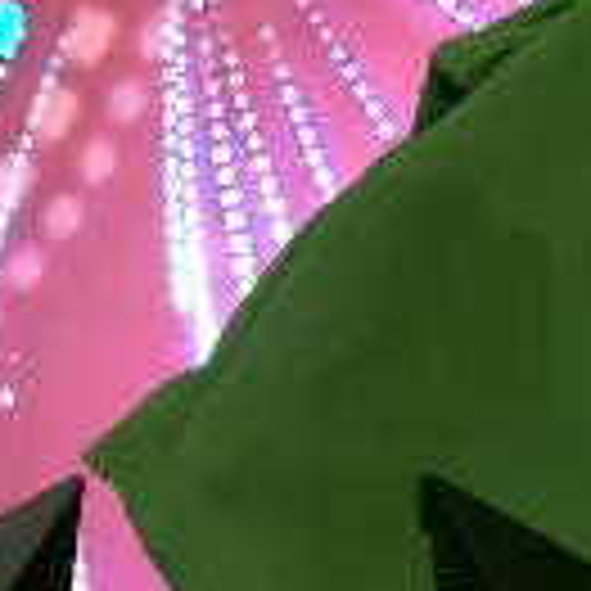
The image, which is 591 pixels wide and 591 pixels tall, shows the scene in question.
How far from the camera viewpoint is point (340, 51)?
0.34 metres

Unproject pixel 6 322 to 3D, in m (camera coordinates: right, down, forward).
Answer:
(-0.107, 0.010, 0.397)

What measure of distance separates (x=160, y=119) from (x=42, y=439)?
0.399ft

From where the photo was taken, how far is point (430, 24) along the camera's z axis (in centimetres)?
33.0

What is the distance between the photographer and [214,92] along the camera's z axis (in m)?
0.36

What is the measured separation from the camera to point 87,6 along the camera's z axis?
39.3 cm

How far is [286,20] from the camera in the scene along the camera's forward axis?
1.160 ft

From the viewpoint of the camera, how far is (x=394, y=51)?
336 mm

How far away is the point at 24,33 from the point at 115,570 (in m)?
0.20

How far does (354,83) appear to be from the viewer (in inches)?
13.40

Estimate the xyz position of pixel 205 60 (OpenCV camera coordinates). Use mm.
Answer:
(-30, -79, 367)

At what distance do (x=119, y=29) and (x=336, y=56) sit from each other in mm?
88

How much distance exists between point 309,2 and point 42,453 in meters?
0.18

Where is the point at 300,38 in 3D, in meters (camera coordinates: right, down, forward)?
(0.001, -0.082, 0.351)

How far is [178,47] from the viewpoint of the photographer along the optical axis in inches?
14.67

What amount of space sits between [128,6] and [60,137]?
5.3cm

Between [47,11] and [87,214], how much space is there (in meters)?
0.08

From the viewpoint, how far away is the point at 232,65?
0.36 metres
